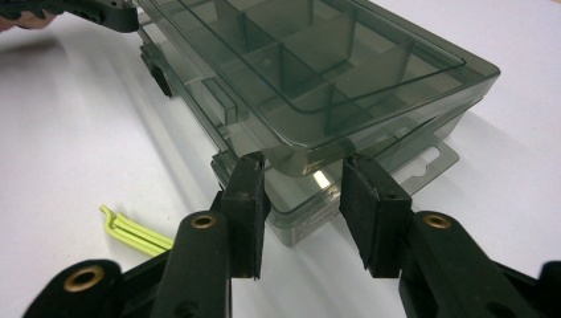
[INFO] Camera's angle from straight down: 36 deg
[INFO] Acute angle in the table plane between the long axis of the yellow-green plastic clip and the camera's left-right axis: 26 deg
